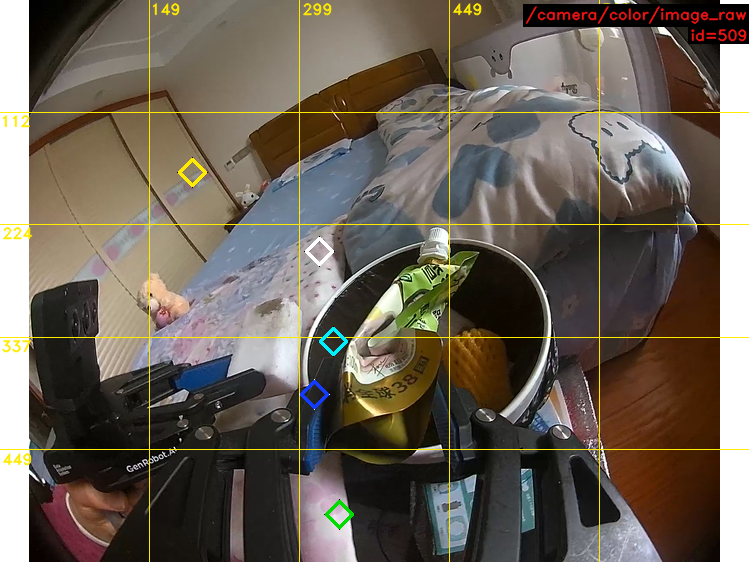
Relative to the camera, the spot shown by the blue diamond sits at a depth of 88 mm.
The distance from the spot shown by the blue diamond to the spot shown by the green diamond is 125 mm.
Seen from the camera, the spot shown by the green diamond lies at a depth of 136 mm.
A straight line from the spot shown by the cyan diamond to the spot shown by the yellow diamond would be 2670 mm long.
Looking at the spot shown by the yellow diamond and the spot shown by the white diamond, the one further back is the spot shown by the yellow diamond.
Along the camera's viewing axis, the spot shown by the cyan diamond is 252 mm out.
